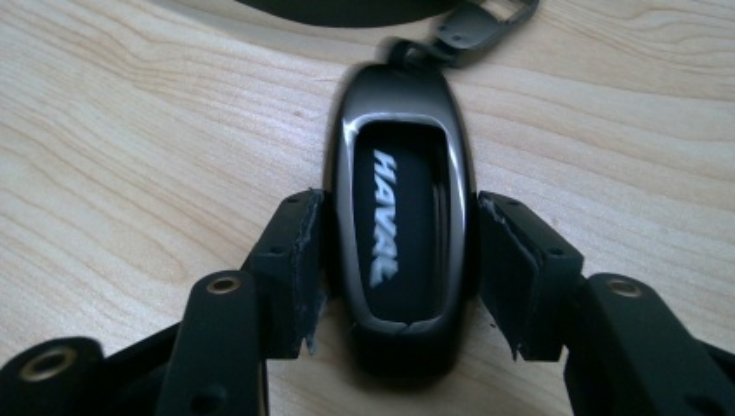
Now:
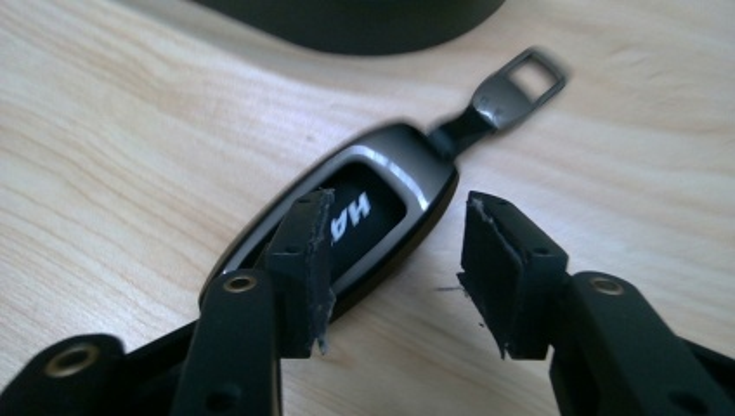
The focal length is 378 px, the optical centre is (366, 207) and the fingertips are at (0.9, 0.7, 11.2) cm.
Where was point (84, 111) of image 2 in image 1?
[54, 90]
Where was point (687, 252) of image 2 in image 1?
[730, 233]
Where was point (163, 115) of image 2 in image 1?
[139, 92]
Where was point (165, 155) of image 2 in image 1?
[140, 134]
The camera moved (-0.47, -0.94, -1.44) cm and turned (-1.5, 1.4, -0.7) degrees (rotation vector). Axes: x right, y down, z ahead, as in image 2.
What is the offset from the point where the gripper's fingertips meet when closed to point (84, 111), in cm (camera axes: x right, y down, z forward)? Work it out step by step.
In image 1: (54, 90)
Lens distortion: small
Without the rotation = (54, 90) rotated by (1.5, -1.4, 0.7) degrees = (37, 72)
Parallax in x = 37 - 84 = -47 px
Pixels from centre = 37 - 366 = -329 px
Depth = (focal length × move right - pixels from centre × move ahead) / parallax = (378 × (-0.47) - (-329) × (-1.44)) / (-47) = (-177.66 - 473.76) / (-47) = -651.42 / (-47) = 13.9 cm
Right of the camera = (x - centre x) × depth / focal length = (84 - 366) × 13.9 / 378 = -10.4 cm
Down from the camera = (y - centre y) × depth / focal length = (111 - 207) × 13.9 / 378 = -3.5 cm
Offset = (right, down, depth) - fingertips = (-10.4, -3.5, 13.9) - (0.9, 0.7, 11.2) = (-11.3, -4.2, 2.7) cm
Would closing now pinch that exact spot? no
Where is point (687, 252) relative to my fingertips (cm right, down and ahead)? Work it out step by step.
In image 1: (730, 233)
Lens distortion: small
Without the rotation = (730, 233) rotated by (1.5, -1.4, 0.7) degrees = (712, 227)
Parallax in x = 712 - 687 = 25 px
Pixels from centre = 712 - 366 = 346 px
Depth = (focal length × move right - pixels from centre × move ahead) / parallax = (378 × (-0.47) - 346 × (-1.44)) / 25 = (-177.66 - (-498.24)) / 25 = 320.58 / 25 = 12.8 cm
Right of the camera = (x - centre x) × depth / focal length = (687 - 366) × 12.8 / 378 = 10.9 cm
Down from the camera = (y - centre y) × depth / focal length = (252 - 207) × 12.8 / 378 = 1.5 cm
Offset = (right, down, depth) - fingertips = (10.9, 1.5, 12.8) - (0.9, 0.7, 11.2) = (10.0, 0.8, 1.6) cm
Would closing now pinch that exact spot? no
